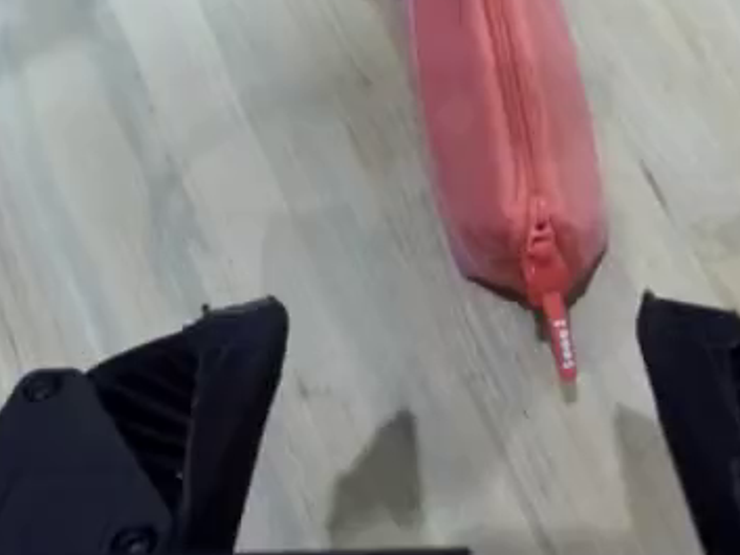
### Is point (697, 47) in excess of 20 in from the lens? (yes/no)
no

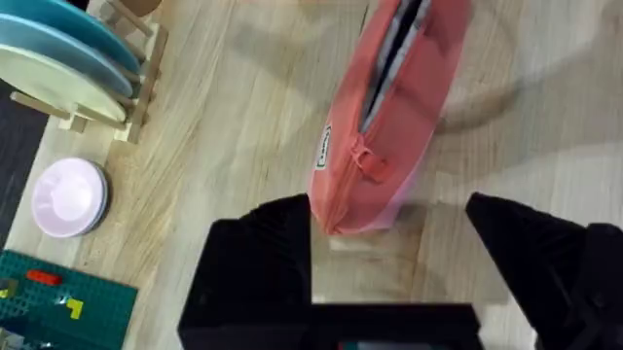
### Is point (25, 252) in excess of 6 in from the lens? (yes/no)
yes

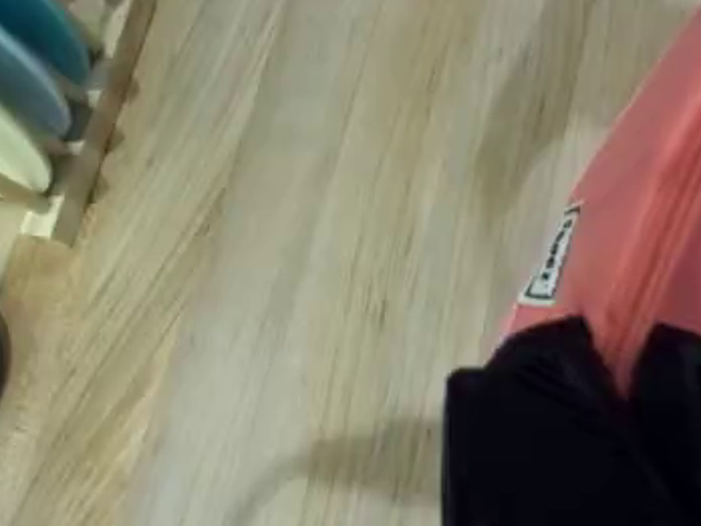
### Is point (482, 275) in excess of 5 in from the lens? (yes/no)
yes

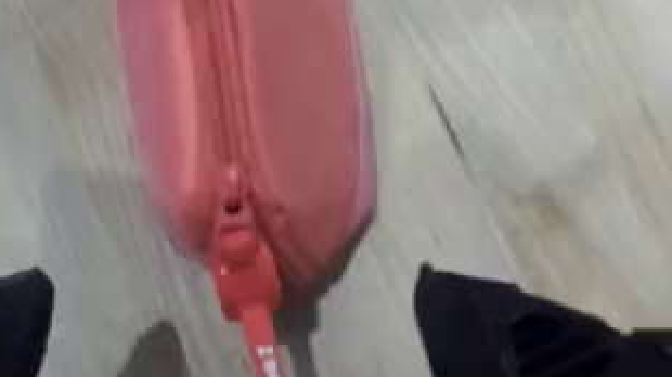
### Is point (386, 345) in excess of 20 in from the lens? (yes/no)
no

